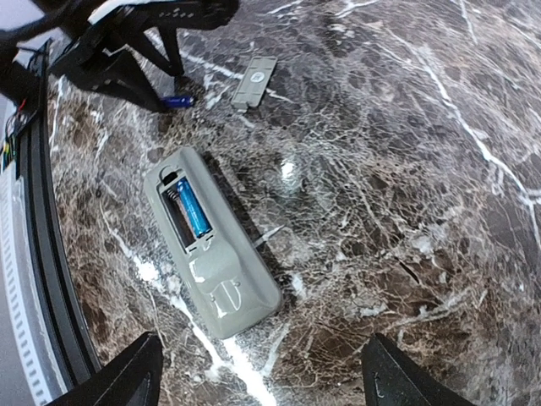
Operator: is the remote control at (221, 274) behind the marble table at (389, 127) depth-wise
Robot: no
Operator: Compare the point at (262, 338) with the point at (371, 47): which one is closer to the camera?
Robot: point at (262, 338)
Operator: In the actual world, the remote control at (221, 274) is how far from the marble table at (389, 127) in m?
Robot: 0.147
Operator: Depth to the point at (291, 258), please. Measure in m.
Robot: 0.174
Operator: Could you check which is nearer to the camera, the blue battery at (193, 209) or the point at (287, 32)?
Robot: blue battery at (193, 209)
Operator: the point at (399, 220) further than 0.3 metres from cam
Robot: no
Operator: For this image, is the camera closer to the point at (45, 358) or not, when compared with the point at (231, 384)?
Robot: no
